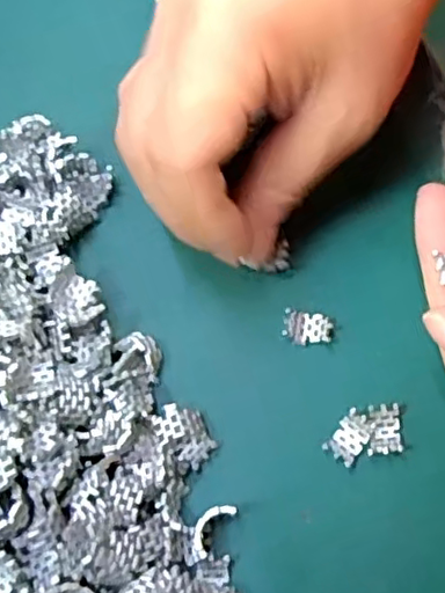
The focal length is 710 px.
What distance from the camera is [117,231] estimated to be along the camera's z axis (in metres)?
0.268

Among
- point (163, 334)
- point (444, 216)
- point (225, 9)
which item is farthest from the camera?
point (163, 334)

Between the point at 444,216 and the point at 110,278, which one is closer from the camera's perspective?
the point at 444,216

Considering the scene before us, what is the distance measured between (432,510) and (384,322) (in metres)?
0.063

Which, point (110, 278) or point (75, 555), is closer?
point (75, 555)

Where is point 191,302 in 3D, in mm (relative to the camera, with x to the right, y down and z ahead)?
(-10, 2, 253)

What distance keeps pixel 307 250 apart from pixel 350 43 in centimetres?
7.7

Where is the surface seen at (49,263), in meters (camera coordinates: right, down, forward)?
(-0.059, -0.011, 0.257)

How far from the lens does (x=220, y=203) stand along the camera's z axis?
20.8 centimetres

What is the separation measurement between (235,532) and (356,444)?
46 millimetres

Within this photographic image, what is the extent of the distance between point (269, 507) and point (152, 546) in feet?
0.122

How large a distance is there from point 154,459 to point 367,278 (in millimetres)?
94

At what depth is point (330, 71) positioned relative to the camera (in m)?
0.203

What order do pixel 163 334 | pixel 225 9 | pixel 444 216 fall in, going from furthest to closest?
pixel 163 334
pixel 444 216
pixel 225 9

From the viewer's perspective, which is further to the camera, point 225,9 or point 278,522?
point 278,522

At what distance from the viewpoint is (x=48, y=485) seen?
8.45 inches

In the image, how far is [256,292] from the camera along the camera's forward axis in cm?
25.1

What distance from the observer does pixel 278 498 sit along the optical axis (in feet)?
0.724

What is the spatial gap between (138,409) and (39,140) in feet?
0.383

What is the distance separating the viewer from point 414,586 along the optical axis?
20.6 centimetres

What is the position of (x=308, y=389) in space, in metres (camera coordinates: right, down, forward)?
(0.028, 0.031, 0.232)

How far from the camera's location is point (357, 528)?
0.705ft

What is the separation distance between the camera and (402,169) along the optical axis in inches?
10.37
